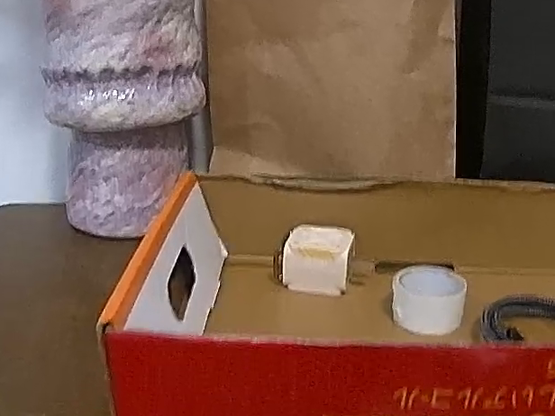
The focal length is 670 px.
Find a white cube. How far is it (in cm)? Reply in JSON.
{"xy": [318, 261], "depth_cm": 43.4}
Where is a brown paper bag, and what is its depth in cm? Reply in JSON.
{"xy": [327, 39], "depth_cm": 50.6}
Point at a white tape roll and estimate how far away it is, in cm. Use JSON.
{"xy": [428, 297], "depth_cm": 38.3}
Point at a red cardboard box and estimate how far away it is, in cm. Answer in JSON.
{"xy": [417, 390], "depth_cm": 25.7}
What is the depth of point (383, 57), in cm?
50.0
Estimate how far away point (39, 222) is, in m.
0.581
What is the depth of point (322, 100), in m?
0.520
